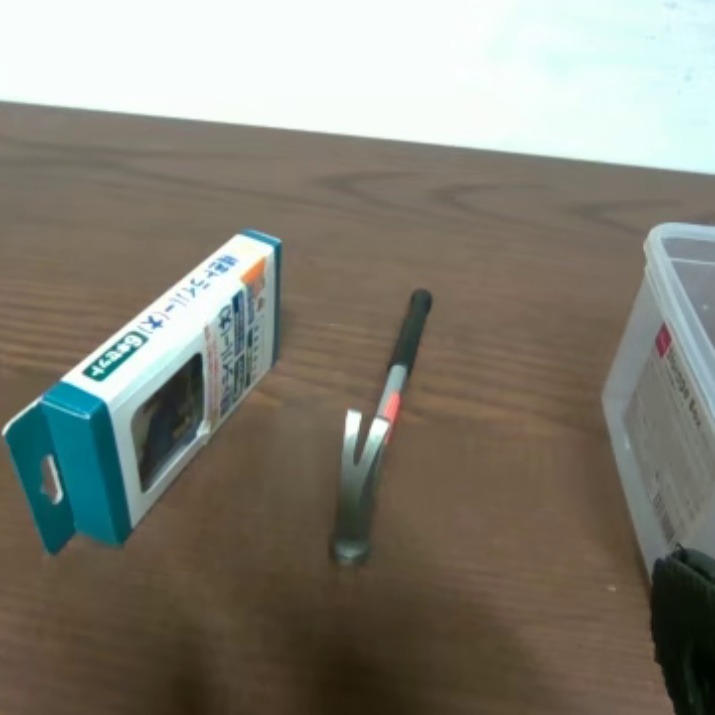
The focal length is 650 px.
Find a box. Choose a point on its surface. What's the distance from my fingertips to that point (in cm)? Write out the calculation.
Where the fingertips would meet: at (326, 587), depth ≈ 9.5 cm
Box: at (104, 439), depth ≈ 22.4 cm
Forward = object depth - fingertip depth = 22.4 - 9.5 = 12.9 cm
Right of the fingertips ≈ -7.8 cm
Down from the fingertips ≈ -0.6 cm
Total distance = sqrt(forward^2 + right^2 + down^2) = sqrt(12.9^2 + (-7.8)^2 + (-0.6)^2) = 15.1 cm
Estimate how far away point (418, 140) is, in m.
0.592
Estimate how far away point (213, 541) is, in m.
0.268
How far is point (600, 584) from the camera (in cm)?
26.5
